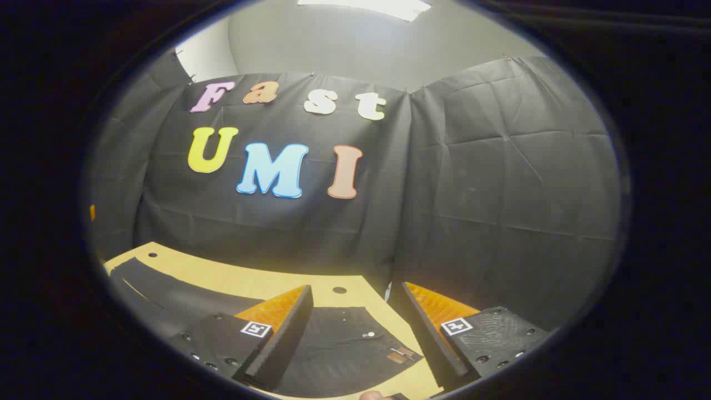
farther of the point at (272, 148) and the table at pixel (261, 280) = point at (272, 148)
depth reading for the point at (335, 161) (metres) = 0.87
the point at (338, 221) depth (metres) = 0.88
